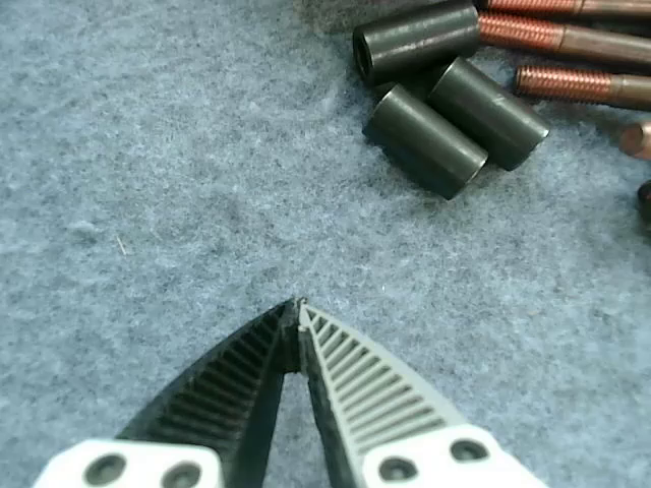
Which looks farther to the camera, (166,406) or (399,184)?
(399,184)

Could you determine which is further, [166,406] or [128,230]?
[128,230]

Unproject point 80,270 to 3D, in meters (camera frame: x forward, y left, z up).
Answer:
(0.136, 0.072, -0.008)

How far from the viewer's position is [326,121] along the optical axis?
0.469 ft

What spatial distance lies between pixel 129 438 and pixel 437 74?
0.13 metres

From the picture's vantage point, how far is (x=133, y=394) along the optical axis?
13.3 cm

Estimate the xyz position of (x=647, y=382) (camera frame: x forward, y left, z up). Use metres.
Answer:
(0.138, -0.097, -0.042)

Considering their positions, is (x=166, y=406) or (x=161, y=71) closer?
(x=166, y=406)

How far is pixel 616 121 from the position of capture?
14.7 cm

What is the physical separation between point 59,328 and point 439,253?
0.377ft

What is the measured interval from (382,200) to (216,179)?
0.05 metres

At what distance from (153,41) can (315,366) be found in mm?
112

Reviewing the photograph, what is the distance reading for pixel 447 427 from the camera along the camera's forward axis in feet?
0.27

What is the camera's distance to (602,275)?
141 mm

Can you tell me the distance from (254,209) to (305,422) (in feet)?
0.21

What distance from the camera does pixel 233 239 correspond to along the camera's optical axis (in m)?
0.14

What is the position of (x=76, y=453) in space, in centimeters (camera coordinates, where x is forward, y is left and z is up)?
(7.3, 3.9, -3.3)

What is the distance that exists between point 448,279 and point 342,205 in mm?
39

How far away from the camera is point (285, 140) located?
0.465 ft

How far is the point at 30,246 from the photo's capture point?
0.448 ft

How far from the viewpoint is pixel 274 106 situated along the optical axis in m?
0.14
